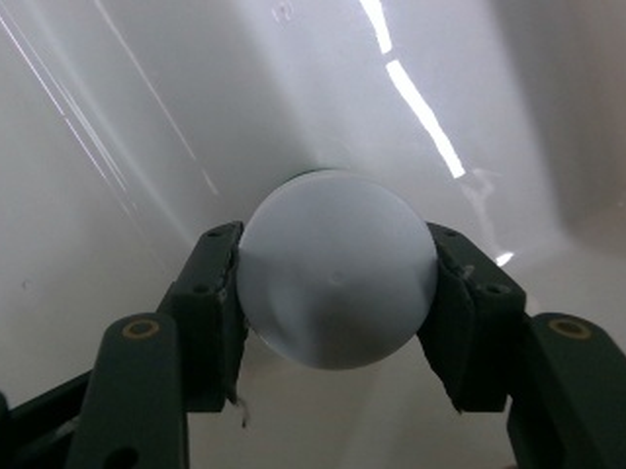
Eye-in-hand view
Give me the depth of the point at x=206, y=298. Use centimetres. 7.0 cm
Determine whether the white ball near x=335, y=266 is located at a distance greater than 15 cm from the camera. No
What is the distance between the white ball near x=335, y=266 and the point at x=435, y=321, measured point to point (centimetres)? 2.4 cm
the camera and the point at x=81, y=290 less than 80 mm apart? No
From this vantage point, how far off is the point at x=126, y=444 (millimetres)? 47 mm
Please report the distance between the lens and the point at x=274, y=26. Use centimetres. 12.3 cm
